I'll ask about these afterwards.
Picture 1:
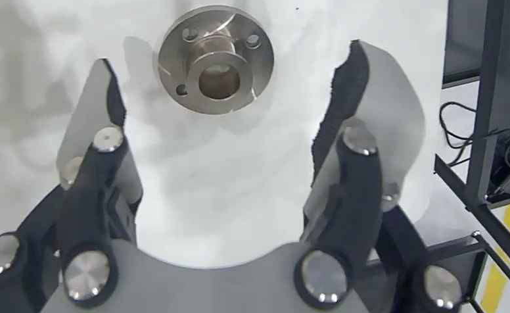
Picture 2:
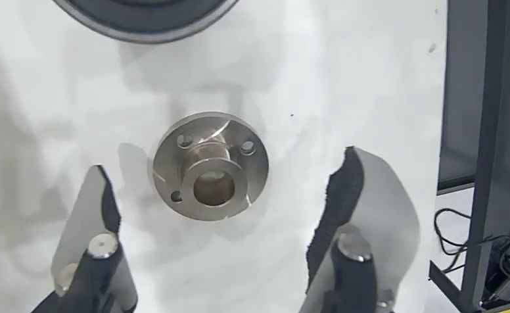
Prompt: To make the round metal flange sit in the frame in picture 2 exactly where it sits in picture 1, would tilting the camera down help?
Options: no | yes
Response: yes

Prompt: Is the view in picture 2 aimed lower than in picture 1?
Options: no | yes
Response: no

